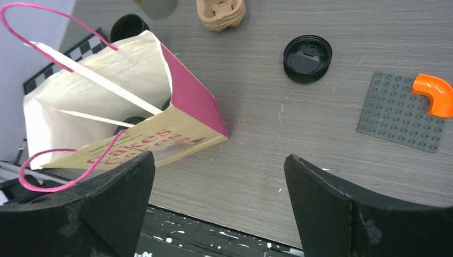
Q: Let's figure out how wide the black lid at pixel 307,53 is. (in meters) Digits only.
A: 0.090
Q: What's the straight distance from the grey studded plate at pixel 395,120 over to the black lid at pixel 307,53 (meters)? Digits only.
A: 0.207
Q: Estimate the camera's range to the black lid at pixel 307,53. (in meters) Digits only.
A: 0.470
